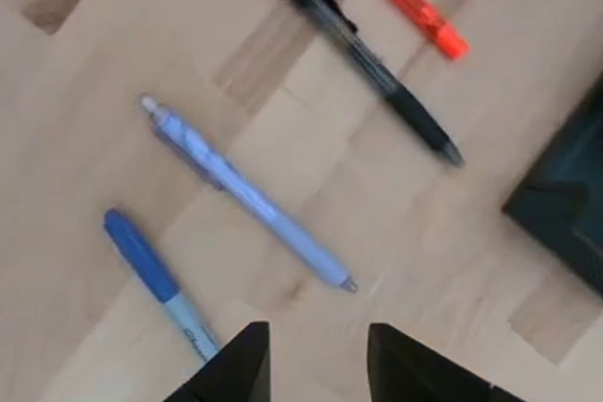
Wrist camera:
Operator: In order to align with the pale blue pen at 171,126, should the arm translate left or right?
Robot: Left.
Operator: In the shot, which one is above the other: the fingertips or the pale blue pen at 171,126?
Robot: The pale blue pen at 171,126.
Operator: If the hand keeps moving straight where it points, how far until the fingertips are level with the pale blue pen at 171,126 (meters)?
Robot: 0.144m.
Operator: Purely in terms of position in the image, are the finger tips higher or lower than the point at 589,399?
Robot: Higher.
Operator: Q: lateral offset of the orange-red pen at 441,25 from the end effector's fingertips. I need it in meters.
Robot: Right 0.076m.
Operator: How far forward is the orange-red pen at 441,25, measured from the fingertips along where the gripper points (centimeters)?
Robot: 17.4cm.
